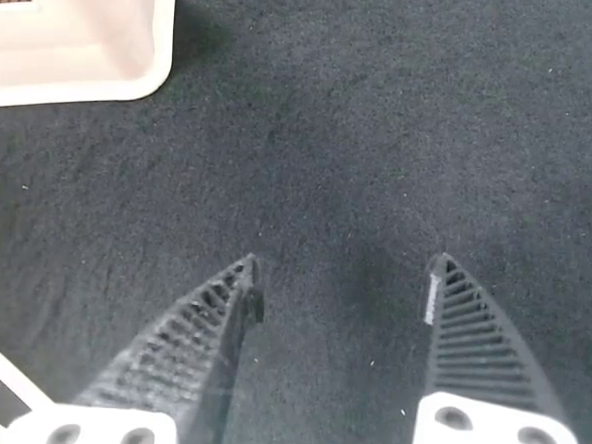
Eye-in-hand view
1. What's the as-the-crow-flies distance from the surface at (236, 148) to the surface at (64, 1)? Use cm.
~7.5 cm
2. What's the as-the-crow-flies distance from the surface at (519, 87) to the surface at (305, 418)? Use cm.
~15.3 cm
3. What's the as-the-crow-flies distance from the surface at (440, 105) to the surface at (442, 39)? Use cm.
~3.1 cm
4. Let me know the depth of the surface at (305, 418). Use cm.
~15.6 cm
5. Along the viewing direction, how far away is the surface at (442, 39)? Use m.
~0.192 m
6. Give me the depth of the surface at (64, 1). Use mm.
~142 mm
